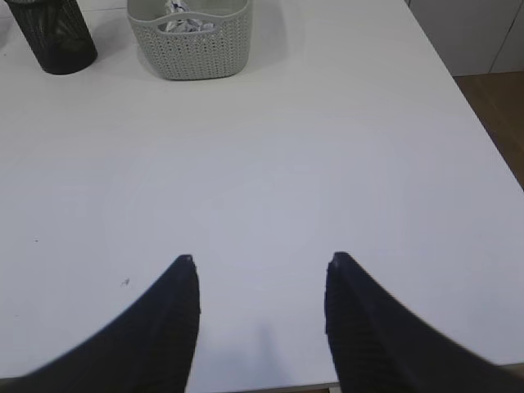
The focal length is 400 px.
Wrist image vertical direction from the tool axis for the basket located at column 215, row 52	up
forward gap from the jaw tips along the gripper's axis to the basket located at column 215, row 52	0.42 metres
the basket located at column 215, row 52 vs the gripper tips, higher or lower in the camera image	higher
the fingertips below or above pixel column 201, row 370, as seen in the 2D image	above
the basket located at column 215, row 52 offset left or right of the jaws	left by 0.05 metres
